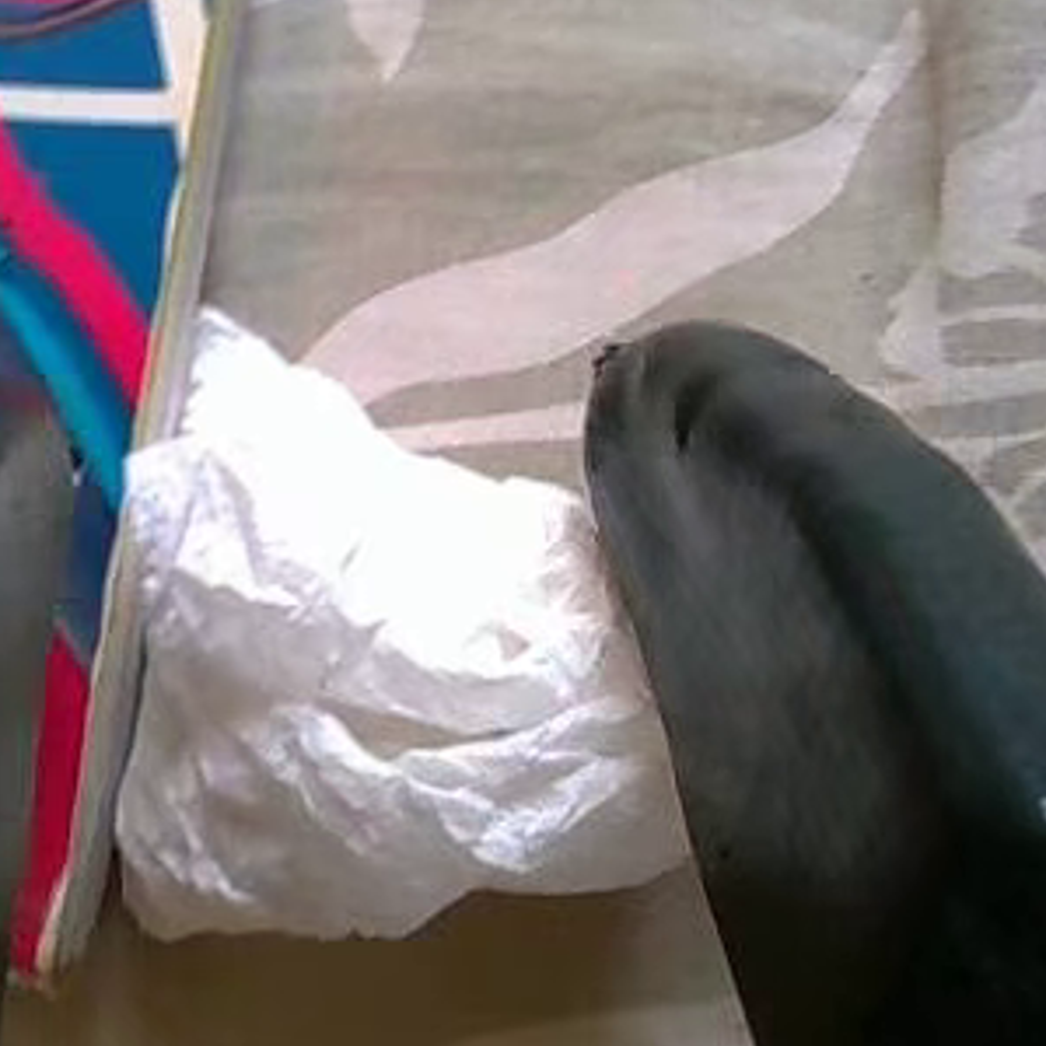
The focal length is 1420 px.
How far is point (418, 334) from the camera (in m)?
0.122
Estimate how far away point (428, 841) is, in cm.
10.1
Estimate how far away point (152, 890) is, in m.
0.111
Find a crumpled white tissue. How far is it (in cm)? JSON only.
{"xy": [383, 652], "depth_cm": 10.4}
